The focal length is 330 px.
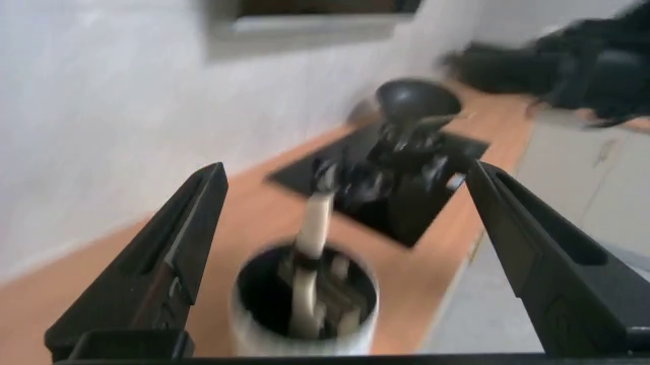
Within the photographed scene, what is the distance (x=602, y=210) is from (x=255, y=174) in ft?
5.96

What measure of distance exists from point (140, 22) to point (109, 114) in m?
0.15

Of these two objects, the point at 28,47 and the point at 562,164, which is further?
the point at 562,164

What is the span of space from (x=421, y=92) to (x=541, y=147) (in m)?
0.96

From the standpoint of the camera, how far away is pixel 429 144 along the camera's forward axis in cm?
103.3

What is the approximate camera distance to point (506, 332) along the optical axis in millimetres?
1358

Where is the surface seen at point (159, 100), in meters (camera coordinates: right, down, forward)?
(-0.289, -0.149, 0.582)

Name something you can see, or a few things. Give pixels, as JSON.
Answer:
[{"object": "holder", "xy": [303, 347]}]

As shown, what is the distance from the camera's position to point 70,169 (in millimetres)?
509

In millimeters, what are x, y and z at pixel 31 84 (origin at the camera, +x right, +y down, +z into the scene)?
(-383, -132, 430)

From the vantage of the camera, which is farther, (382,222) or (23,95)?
(382,222)

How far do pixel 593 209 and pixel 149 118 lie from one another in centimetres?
204.6

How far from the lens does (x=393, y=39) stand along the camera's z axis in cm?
119.7

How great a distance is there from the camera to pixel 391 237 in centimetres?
65.6

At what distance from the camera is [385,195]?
0.79 metres

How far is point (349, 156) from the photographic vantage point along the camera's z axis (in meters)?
0.94

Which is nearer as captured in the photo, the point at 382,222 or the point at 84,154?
the point at 84,154

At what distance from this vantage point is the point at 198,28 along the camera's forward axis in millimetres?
586
